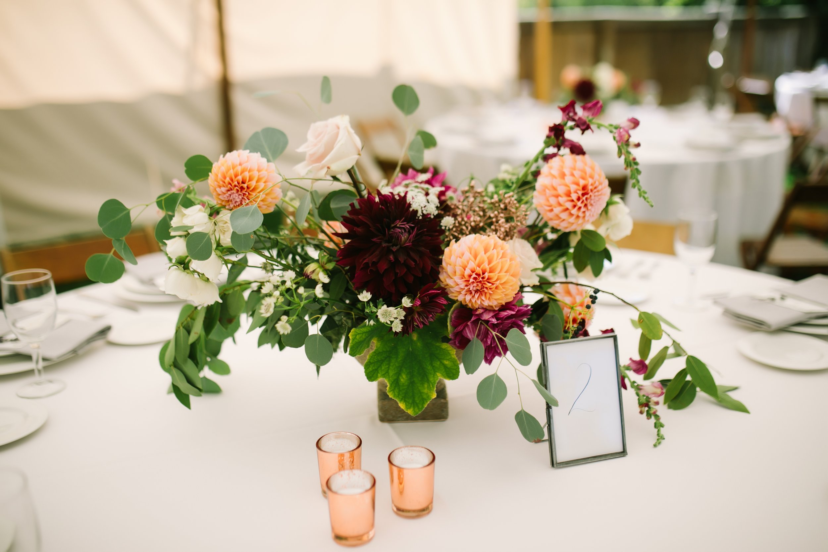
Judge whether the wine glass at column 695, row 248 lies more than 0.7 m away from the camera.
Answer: Yes
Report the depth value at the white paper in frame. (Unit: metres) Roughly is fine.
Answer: 1.08 m
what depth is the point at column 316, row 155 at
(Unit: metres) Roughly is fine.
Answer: 1.04 m
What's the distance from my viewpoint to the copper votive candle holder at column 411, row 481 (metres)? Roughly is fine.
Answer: 0.97 m
